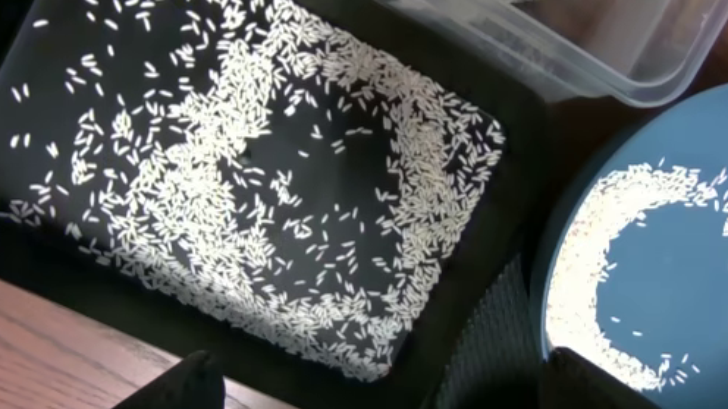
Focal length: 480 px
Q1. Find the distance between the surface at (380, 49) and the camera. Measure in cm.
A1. Roughly 26 cm.

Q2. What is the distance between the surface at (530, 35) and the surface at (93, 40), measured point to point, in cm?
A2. 21 cm

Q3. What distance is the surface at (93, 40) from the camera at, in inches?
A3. Estimated at 10 in.

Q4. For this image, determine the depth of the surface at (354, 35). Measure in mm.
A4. That's 254 mm.

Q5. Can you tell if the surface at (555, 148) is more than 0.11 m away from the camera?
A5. Yes.

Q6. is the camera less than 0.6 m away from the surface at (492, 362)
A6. Yes.

